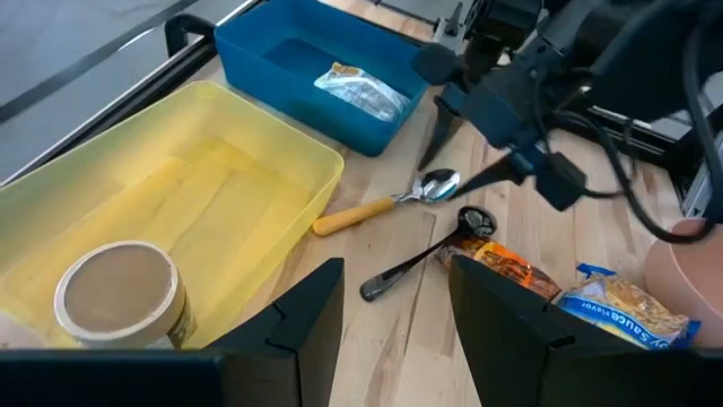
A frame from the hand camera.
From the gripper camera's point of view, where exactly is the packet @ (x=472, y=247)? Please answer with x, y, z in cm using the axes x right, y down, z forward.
12.0, 4.4, 40.6
